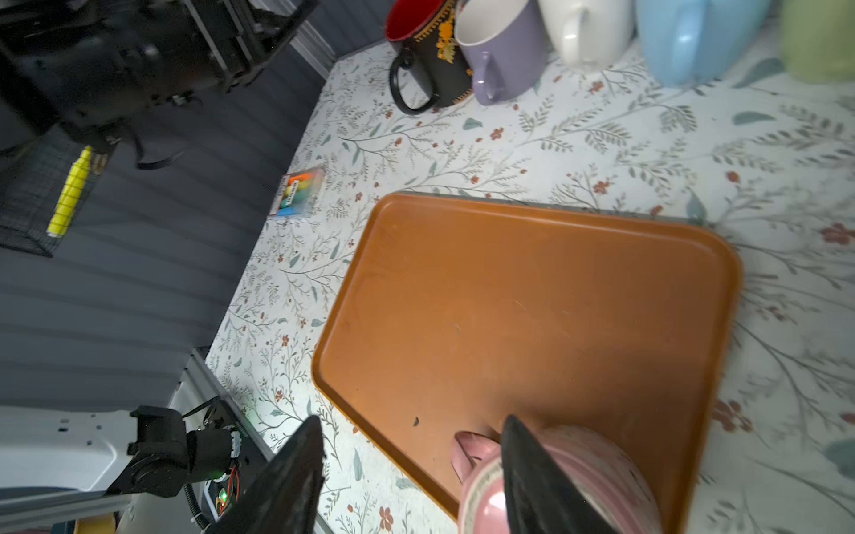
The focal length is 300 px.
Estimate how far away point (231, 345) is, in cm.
57.8
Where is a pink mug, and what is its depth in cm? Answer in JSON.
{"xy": [592, 460], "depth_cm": 14.3}
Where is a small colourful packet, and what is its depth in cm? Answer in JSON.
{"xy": [301, 184], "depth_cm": 59.0}
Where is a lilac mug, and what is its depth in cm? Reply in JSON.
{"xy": [500, 34], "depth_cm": 30.1}
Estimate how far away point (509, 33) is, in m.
0.303
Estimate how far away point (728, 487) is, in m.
0.180
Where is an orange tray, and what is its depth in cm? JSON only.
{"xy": [550, 316], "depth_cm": 26.4}
